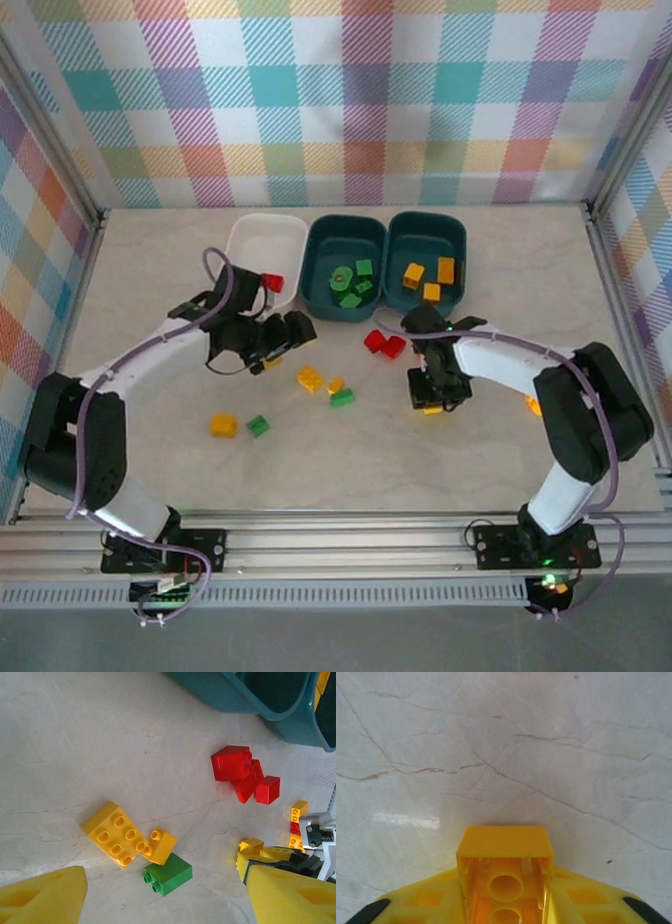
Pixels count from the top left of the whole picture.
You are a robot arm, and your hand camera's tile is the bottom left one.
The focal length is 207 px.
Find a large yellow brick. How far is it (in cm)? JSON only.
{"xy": [114, 834], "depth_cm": 16.0}
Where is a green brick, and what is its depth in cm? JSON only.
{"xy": [168, 874], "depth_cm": 19.9}
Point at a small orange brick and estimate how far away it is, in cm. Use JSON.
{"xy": [160, 846], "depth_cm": 19.8}
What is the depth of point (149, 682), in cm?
16.8
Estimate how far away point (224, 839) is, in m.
0.288
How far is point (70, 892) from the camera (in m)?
0.079
